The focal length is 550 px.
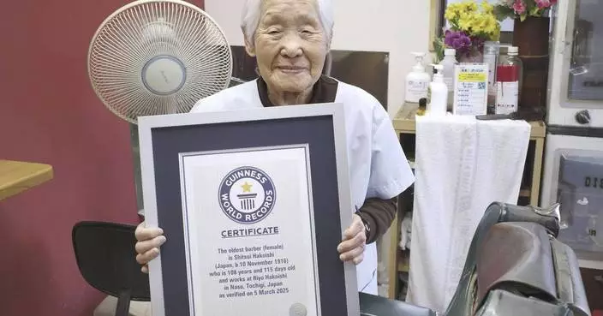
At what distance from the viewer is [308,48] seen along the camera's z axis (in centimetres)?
110

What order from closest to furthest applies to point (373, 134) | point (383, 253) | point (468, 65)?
point (373, 134) → point (468, 65) → point (383, 253)

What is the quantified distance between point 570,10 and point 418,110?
636 millimetres

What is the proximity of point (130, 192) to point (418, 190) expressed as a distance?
3.63 ft

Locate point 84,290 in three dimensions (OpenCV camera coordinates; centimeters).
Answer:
(-76, 46, 194)

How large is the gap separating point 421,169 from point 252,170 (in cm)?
123

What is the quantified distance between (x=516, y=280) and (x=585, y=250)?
1.76 meters

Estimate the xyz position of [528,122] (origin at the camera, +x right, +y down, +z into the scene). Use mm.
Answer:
(821, -130, 1998)

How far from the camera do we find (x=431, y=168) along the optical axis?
204cm

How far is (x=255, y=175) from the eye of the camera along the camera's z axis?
0.94 meters

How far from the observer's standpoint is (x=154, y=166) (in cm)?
93

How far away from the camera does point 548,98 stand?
2002 millimetres

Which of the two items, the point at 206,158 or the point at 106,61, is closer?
the point at 206,158

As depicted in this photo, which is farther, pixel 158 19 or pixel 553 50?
pixel 553 50

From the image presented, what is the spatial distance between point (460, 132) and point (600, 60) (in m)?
0.55

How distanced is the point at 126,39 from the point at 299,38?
1.61ft

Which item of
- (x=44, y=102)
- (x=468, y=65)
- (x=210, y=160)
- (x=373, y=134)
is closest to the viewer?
(x=210, y=160)

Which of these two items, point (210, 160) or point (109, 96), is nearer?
point (210, 160)

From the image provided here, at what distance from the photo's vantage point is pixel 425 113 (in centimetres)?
211

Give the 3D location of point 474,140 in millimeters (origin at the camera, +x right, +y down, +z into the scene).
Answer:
(617, -64, 1979)

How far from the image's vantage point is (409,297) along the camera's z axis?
2271 millimetres

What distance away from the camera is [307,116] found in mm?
940

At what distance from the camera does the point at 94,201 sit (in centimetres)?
196
